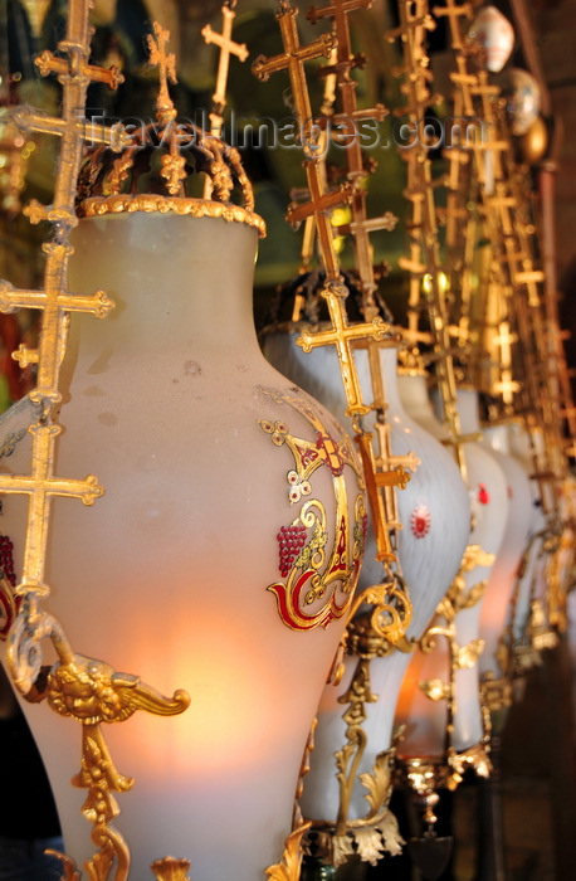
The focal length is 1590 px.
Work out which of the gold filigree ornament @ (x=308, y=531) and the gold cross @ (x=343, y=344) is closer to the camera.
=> The gold filigree ornament
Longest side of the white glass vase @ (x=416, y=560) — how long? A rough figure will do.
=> 0.5 meters
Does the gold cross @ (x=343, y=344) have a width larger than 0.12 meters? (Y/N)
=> N
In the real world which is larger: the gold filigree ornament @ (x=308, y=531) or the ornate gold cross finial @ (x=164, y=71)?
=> The gold filigree ornament
